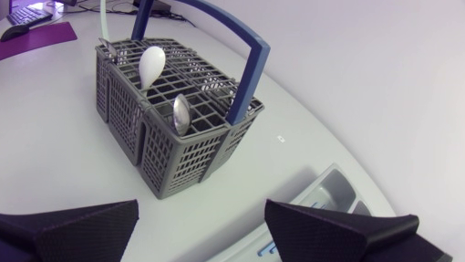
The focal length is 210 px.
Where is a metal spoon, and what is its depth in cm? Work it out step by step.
Pixel: (180, 110)
Edge pixels: (182, 94), (182, 135)
Size in the image = 135 - 94 = 41 px
Physical size ≈ 3.5 cm
Distance from the camera = focal length · physical size / size in the image = 210 · 3.5 / 41 = 17.9 cm
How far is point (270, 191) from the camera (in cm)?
33.2
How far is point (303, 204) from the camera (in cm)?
33.2
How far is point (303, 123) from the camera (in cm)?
53.8
